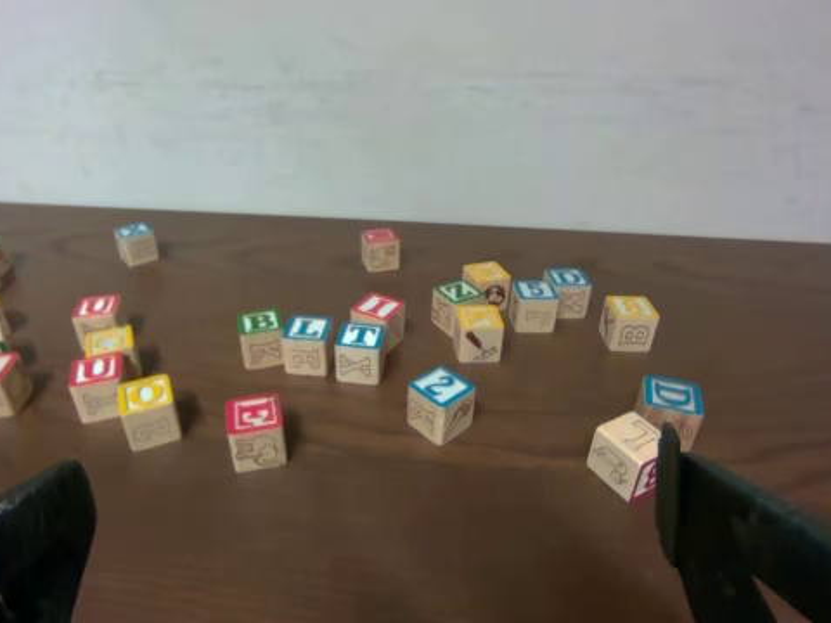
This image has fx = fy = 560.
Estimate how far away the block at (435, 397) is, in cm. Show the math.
Real size: about 4.2 cm
Endpoints: (417, 379), (466, 428)
Size in pixels = sqrt((466 - 417)^2 + (428 - 379)^2) = 69 px
Distance = focal length * real size / size in pixels = 560 * 4.2 / 69 = 34.1 cm
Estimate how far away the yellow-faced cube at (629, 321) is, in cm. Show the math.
Real size: about 3.9 cm
Endpoints: (629, 296), (629, 350)
Size in pixels = 350 - 296 = 54 px
Distance = focal length * real size / size in pixels = 560 * 3.9 / 54 = 40.4 cm
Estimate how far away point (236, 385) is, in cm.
38.5
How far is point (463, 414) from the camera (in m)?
0.335
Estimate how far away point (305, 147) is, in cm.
60.0
